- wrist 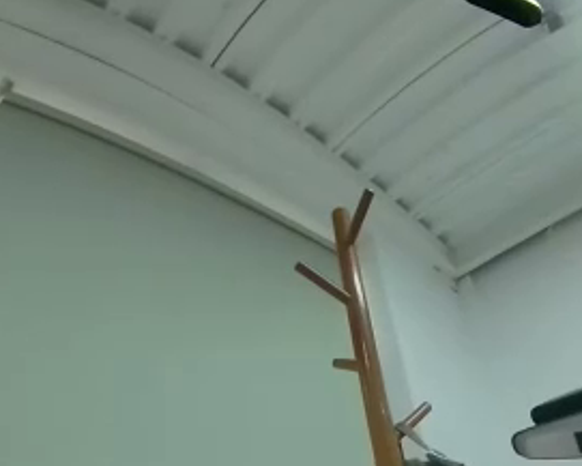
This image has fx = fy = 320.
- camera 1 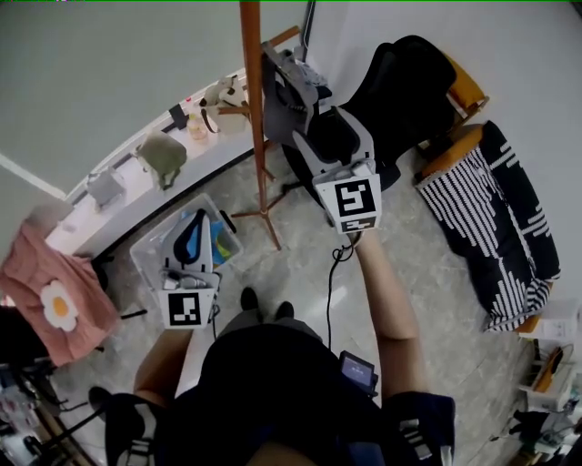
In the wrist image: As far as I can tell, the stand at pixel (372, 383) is 0.4 m from the camera.
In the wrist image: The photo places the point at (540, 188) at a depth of 2.0 m.
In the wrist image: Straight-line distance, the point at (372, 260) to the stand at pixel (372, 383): 1.5 m.
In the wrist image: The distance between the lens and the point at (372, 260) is 1.9 m.
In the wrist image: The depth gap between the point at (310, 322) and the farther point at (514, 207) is 0.7 m.
